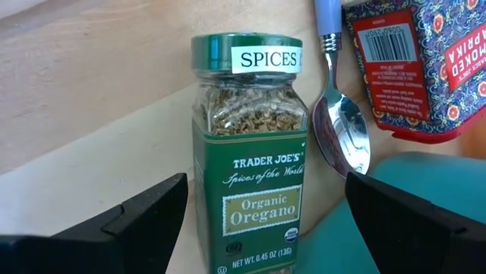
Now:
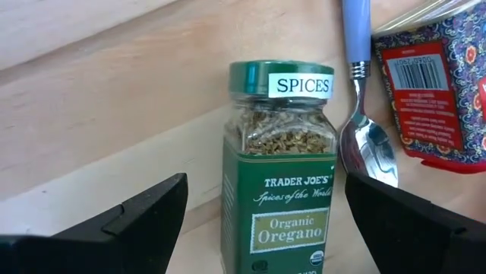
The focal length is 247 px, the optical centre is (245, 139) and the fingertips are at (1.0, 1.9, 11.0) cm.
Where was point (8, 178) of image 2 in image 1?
out of view
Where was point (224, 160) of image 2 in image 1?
[194, 141]
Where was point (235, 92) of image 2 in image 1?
[199, 69]
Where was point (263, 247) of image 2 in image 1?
[236, 229]
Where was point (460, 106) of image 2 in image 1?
[428, 76]
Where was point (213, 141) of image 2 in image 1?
[182, 122]
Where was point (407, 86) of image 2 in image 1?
[378, 58]
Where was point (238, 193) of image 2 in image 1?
[206, 176]
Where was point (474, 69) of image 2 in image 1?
[441, 38]
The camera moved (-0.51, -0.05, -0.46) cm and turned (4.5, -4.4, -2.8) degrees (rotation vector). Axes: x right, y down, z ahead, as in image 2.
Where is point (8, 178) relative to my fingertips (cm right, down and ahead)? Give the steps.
In image 1: out of view, so can't triangulate
Depth ~ 10.5 cm
Right of the camera = (x - centre x) * depth / focal length = (8 - 245) * 10.5 / 247 = -10.1 cm
Down from the camera = (y - centre y) * depth / focal length = (178 - 139) * 10.5 / 247 = 1.7 cm
Offset = (right, down, depth) - fingertips = (-10.1, 1.7, 10.5) - (1.0, 1.9, 11.0) = (-11.1, -0.2, -0.5) cm
Between the fingers? no
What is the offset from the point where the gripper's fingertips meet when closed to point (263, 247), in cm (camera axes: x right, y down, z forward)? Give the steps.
In image 1: (236, 229)
Lens distortion: small
With the camera's turn undone = (236, 229) rotated by (-4.5, 4.4, 2.8) degrees = (250, 252)
Parallax in x = 250 - 263 = -13 px
Pixels from centre = 250 - 245 = 5 px
Depth = (focal length * move right - pixels from centre * move ahead) / parallax = (247 * (-0.51) - 5 * (-0.46)) / (-13) = (-125.97 - (-2.3)) / (-13) = -123.67 / (-13) = 9.5 cm
Right of the camera = (x - centre x) * depth / focal length = (263 - 245) * 9.5 / 247 = 0.7 cm
Down from the camera = (y - centre y) * depth / focal length = (247 - 139) * 9.5 / 247 = 4.2 cm
Offset = (right, down, depth) - fingertips = (0.7, 4.2, 9.5) - (1.0, 1.9, 11.0) = (-0.3, 2.3, -1.5) cm
Between the fingers? maybe
